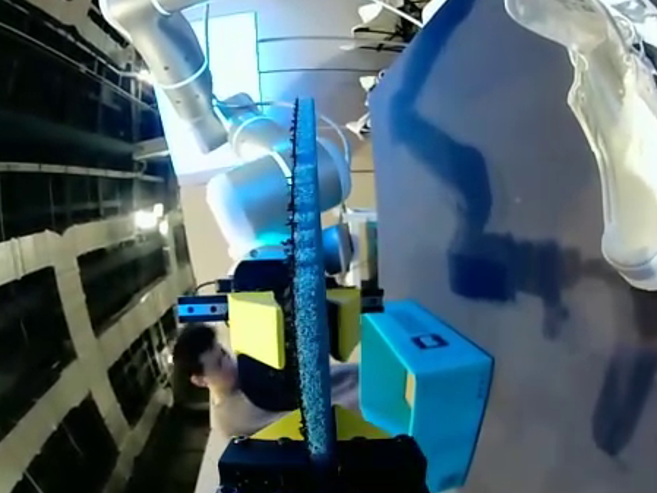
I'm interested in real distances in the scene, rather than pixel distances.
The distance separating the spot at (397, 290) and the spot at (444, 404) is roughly forty-nine centimetres.
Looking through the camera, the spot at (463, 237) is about fifty-one centimetres away.
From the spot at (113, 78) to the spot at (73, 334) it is four hundred fifteen centimetres.
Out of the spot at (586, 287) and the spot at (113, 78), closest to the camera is the spot at (586, 287).
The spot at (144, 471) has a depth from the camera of three hundred twenty-eight centimetres.
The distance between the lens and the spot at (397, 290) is eighty-eight centimetres.
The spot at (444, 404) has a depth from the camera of forty centimetres.
